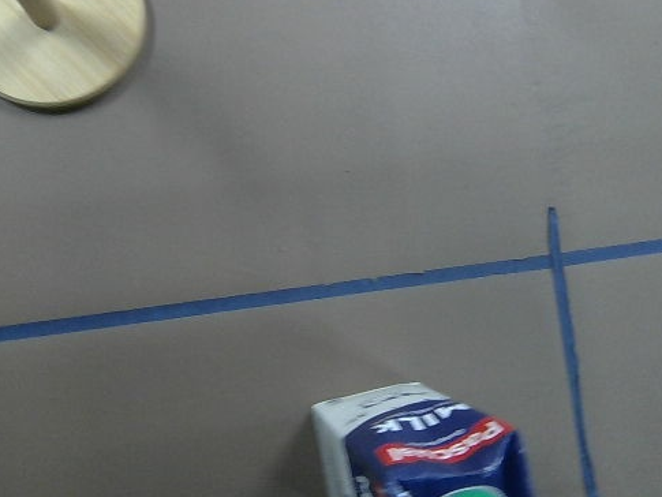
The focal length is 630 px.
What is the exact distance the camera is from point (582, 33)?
1.562 ft

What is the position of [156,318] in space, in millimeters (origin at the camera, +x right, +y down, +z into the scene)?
(-116, 47, 417)

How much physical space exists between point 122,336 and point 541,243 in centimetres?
29.6

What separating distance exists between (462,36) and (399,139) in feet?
0.299

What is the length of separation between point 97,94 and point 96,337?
16.3 centimetres

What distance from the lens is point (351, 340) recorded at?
17.07 inches

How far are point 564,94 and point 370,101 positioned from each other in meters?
0.144

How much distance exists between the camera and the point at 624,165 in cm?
47.2

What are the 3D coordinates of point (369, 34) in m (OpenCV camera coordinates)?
(0.027, -0.152, 0.453)

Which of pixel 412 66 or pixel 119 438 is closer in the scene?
pixel 119 438

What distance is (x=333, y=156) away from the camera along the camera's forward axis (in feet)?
1.450

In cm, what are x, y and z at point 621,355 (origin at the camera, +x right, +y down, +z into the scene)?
(20.5, 7.6, 46.0)

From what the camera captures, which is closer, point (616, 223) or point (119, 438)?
point (119, 438)

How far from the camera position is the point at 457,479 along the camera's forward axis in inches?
10.07

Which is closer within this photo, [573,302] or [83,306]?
[83,306]

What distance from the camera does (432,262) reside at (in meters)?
0.446

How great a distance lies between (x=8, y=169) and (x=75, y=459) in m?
0.194

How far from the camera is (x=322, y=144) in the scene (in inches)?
17.38

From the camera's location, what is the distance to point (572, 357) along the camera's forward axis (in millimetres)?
455

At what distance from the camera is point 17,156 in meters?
0.411

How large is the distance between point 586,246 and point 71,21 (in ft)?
1.275
